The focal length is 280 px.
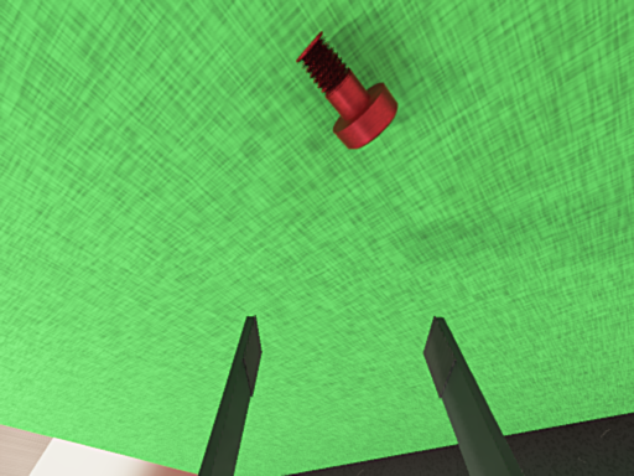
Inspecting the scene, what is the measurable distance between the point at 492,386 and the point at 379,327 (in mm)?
146

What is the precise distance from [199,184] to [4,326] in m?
0.216

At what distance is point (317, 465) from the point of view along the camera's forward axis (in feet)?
1.424

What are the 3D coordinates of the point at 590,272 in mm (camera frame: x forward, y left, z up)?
(161, -159, -20)

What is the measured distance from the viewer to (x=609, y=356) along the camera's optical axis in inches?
8.58

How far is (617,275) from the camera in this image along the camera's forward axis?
162mm

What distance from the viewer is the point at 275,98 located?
4.18 inches

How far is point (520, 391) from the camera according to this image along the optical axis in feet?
0.849

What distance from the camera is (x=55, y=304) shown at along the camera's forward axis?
189 millimetres

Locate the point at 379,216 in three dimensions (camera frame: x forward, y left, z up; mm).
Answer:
(139, -32, 11)

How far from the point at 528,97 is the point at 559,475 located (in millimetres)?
472

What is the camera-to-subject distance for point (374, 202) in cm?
13.4

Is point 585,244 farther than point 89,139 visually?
Yes

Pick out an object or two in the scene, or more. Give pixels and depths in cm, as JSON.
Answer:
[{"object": "bolt", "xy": [348, 96], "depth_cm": 9.0}]

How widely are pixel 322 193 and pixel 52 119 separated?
0.115m

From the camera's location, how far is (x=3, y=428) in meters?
0.933

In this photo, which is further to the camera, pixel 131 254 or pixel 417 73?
pixel 131 254
